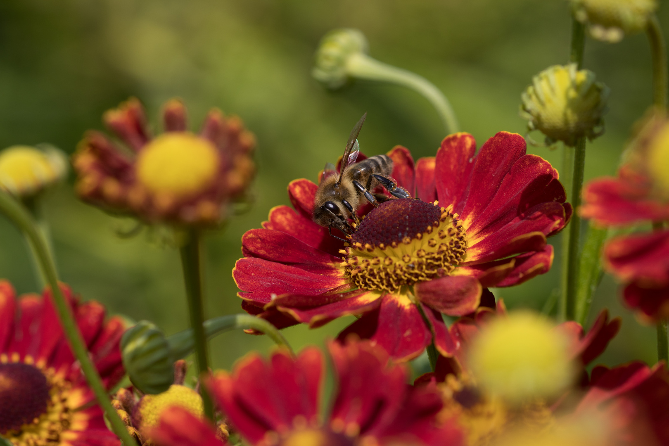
From the viewpoint of this photo, the hairy flower disc located at (403,246) is 16.2 centimeters away.
The actual length of the hairy flower disc located at (403,246) is close to 1.8 centimeters.
Between the red petal located at (279,280) and the honey bee, the greater distance from the camera belongs to the honey bee.
A string stretched from the hairy flower disc located at (403,246) to the red petal located at (279,280) would measure 1.8 centimeters.
